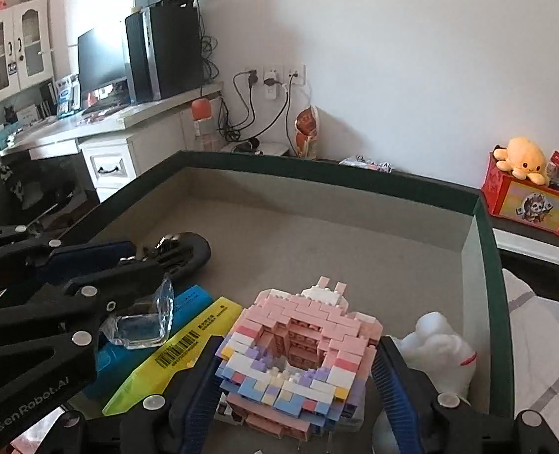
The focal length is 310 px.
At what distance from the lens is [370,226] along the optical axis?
0.24 m

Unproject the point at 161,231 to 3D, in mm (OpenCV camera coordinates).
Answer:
(-107, 2, 262)

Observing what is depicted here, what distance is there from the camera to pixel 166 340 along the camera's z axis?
0.15 m

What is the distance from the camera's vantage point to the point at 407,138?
40.43 inches

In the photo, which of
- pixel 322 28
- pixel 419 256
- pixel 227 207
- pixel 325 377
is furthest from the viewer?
pixel 322 28

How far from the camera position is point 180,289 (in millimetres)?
201

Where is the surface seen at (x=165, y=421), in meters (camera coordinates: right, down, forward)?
(-0.032, 0.051, 0.066)

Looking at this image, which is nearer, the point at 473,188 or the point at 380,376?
the point at 380,376

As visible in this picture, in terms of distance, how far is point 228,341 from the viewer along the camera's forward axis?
95 millimetres

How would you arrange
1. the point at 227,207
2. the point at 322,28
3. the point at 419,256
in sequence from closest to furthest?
the point at 419,256 < the point at 227,207 < the point at 322,28

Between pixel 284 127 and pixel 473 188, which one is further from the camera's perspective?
pixel 284 127

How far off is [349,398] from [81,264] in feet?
0.44

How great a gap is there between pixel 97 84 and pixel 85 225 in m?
1.51

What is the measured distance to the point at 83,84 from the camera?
128.1 centimetres

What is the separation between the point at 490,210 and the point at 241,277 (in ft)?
3.16

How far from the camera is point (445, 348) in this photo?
0.10 m

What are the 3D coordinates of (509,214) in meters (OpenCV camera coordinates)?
(0.746, -0.066, 0.794)

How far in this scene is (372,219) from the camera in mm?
240

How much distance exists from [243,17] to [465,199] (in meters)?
1.18

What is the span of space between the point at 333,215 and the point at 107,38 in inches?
59.85

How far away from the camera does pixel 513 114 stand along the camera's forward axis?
0.79 metres

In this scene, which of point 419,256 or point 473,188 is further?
point 473,188

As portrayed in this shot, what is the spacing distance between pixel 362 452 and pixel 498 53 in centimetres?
116.5
